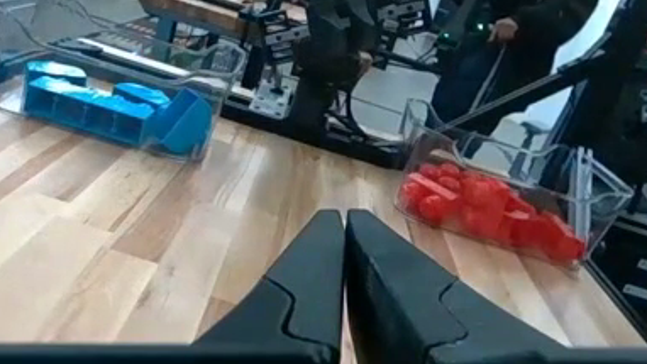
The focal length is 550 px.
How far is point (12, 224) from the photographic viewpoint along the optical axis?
0.390 m

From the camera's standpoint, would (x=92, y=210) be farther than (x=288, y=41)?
No

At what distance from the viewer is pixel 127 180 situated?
0.508 metres

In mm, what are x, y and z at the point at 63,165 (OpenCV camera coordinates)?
(-240, -16, 493)

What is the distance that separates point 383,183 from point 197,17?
1.226 metres

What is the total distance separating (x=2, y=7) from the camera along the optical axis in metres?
0.528

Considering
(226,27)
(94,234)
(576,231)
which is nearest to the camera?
(94,234)

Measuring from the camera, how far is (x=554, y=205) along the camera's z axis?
0.637 m

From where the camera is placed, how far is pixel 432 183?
2.085 ft

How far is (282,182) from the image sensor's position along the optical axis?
62.0cm

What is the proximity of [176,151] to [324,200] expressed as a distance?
0.558 ft

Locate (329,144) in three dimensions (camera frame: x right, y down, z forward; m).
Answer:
(0.007, -0.053, 0.771)

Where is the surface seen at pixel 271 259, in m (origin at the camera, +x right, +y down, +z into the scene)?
(-0.044, 0.065, 0.468)

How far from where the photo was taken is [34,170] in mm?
467

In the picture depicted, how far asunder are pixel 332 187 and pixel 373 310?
1.891 feet

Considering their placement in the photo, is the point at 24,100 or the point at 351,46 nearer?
the point at 24,100

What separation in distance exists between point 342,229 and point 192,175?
485mm

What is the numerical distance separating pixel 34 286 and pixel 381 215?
37.6 centimetres

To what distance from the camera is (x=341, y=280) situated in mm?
76

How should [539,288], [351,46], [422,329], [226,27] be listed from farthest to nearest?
1. [226,27]
2. [351,46]
3. [539,288]
4. [422,329]

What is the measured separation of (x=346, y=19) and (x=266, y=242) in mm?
350

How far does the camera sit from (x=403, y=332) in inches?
2.74

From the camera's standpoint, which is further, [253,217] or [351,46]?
[351,46]
